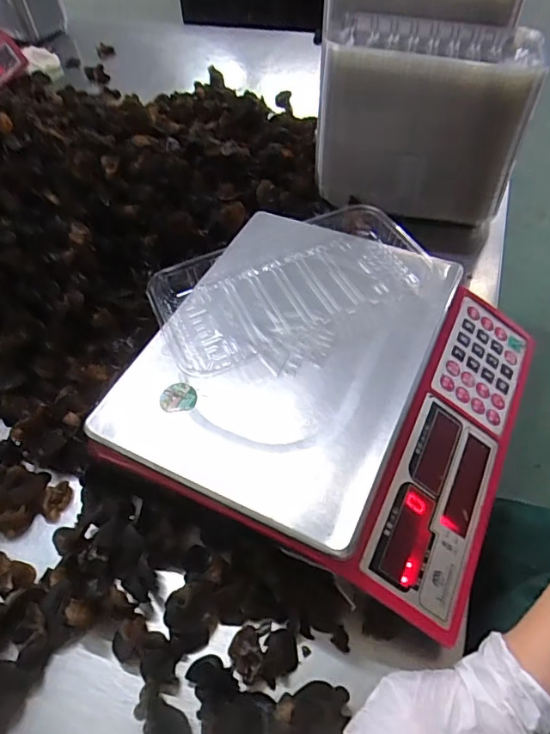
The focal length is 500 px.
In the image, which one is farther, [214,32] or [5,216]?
[214,32]

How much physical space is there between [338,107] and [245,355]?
331 mm

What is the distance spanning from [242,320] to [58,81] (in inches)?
43.17

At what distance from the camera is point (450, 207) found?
654 mm

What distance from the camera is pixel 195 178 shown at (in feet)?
2.19

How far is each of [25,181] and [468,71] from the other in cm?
49.7

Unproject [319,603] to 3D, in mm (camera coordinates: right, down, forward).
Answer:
(34, 184, 399)

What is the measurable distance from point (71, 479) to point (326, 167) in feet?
1.55

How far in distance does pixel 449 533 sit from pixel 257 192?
0.49m

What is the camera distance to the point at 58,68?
3.862ft

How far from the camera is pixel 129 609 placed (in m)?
0.40

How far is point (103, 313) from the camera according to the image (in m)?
0.56

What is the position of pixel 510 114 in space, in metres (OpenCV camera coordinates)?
(0.266, -0.285, 0.561)

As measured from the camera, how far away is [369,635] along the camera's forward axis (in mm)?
390

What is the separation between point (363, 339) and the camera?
42.5 cm

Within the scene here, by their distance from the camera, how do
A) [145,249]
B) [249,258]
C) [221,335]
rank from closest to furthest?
1. [221,335]
2. [249,258]
3. [145,249]

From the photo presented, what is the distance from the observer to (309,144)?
806mm

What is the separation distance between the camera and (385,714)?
0.32 metres

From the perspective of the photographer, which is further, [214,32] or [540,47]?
[214,32]

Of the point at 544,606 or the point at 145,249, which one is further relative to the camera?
the point at 145,249

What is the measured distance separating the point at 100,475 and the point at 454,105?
0.54 meters

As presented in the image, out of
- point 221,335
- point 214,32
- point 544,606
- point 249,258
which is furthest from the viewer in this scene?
point 214,32

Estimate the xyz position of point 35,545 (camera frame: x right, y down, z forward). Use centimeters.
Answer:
(-21.1, 15.6, 44.8)
